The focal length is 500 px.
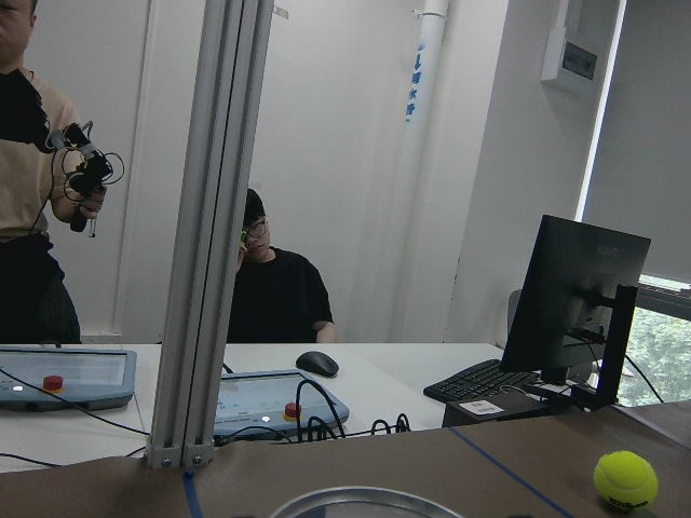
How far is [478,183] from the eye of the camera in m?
2.320

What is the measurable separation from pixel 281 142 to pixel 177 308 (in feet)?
6.971

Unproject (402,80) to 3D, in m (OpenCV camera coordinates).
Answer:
(0.314, -1.005, 2.784)

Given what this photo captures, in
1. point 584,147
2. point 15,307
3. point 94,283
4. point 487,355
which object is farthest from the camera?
point 584,147

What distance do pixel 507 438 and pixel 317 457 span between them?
31.5 cm

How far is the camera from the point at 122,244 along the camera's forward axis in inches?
88.51

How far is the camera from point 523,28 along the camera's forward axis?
231.7cm

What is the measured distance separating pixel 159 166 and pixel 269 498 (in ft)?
6.664

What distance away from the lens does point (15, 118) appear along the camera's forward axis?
3.016 ft

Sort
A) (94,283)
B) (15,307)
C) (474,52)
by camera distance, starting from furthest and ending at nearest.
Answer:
(474,52) > (94,283) > (15,307)

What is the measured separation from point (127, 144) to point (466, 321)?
1.757 metres

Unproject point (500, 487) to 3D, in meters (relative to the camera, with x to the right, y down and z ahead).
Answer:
(0.189, 0.277, 0.613)

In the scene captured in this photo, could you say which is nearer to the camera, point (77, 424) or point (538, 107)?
point (77, 424)

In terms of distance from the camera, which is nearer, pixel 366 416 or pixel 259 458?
pixel 259 458

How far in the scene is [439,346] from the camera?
5.288ft

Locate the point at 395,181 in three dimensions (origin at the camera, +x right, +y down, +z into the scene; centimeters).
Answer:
(26.3, -41.8, 264.1)

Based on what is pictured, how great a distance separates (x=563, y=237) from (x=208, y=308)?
73.5cm

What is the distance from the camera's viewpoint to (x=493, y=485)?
616mm

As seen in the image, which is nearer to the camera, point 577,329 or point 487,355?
point 577,329

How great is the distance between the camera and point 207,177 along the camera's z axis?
503 mm

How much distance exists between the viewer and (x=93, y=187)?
3.622 ft

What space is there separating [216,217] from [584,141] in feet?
8.642

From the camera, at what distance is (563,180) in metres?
2.619
